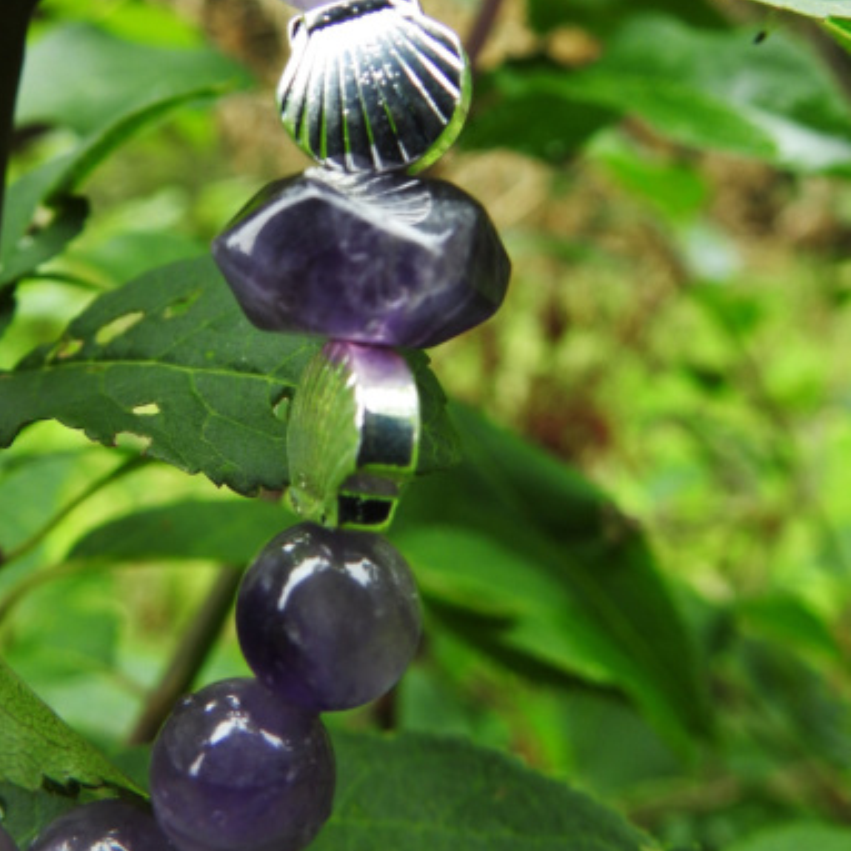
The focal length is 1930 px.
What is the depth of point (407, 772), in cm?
11.7
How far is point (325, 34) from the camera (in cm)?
8.2
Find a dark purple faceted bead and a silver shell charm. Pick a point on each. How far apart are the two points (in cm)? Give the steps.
Dark purple faceted bead: at (365, 258), depth ≈ 7.9 cm
Silver shell charm: at (374, 83), depth ≈ 8.0 cm
Difference across the image ≈ 0.7 cm
Depth difference = 8.0 - 7.9 = 0.1 cm
Total distance = √(difference across the image² + depth difference²) = √(0.7² + 0.1²) = 0.7 cm
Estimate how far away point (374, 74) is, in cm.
8.1
